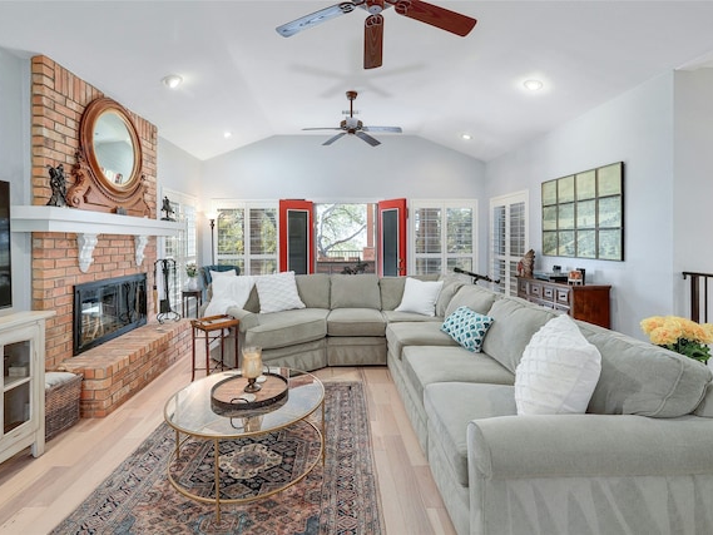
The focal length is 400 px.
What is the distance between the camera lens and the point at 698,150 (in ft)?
10.8

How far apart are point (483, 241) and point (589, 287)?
10.0 feet

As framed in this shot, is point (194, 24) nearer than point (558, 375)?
No

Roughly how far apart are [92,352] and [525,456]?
10.9ft

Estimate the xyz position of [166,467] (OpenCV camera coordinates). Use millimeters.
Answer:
(-1060, 1114, 2197)

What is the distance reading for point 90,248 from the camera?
3261 millimetres

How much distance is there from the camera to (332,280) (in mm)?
4708

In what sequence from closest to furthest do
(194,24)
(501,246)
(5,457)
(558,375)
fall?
1. (558,375)
2. (5,457)
3. (194,24)
4. (501,246)

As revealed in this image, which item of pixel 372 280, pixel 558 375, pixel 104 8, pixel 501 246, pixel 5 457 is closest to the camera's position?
pixel 558 375

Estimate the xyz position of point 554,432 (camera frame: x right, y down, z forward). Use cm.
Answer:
(68, 57, 140)

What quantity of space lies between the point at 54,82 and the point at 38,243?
1231mm

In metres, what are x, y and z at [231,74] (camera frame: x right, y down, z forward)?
(-1.31, -2.01, 4.13)

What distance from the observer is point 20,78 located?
9.20 ft

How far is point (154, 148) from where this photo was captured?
4.66 meters

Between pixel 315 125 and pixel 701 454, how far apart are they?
19.4ft

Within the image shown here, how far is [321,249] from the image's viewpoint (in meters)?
11.3

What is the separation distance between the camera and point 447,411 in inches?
72.7

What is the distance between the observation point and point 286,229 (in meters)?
6.73

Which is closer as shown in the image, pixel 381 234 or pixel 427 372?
pixel 427 372

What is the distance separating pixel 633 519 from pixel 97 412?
316 cm

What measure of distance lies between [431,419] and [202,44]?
3.49 metres

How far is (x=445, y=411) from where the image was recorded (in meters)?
1.85

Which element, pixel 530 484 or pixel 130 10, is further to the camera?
pixel 130 10
